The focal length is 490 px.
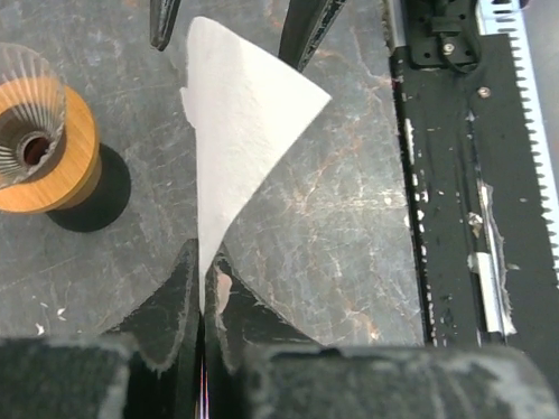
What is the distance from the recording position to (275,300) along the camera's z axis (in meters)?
0.452

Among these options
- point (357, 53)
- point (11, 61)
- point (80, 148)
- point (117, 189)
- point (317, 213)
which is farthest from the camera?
point (357, 53)

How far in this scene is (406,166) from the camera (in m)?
0.488

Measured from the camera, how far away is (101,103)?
1.562 feet

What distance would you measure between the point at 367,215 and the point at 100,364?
17.72 inches

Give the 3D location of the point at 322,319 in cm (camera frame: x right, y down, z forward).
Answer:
(3.7, 9.9, 45.2)

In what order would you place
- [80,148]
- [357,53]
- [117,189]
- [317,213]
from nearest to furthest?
[80,148]
[117,189]
[317,213]
[357,53]

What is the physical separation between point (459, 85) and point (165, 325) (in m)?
0.481

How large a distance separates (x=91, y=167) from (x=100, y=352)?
0.317 meters

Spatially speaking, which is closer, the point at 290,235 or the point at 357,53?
the point at 290,235

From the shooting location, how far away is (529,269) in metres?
0.469

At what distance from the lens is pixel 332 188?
0.475 meters

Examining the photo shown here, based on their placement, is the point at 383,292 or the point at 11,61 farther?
the point at 383,292

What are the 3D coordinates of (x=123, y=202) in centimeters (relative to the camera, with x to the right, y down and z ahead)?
(-15.1, -0.7, 45.4)

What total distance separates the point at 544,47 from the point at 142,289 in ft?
1.512

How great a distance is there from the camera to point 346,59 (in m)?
0.500

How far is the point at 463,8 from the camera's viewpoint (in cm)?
50.6

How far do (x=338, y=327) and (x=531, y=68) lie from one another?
12.50 inches

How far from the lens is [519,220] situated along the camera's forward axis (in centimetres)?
47.7

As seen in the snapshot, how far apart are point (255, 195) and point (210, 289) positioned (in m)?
0.367

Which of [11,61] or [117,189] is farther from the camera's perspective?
[117,189]

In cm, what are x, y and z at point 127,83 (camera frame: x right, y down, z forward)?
(-15.8, -13.1, 48.2)

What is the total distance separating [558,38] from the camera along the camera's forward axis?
0.516 m
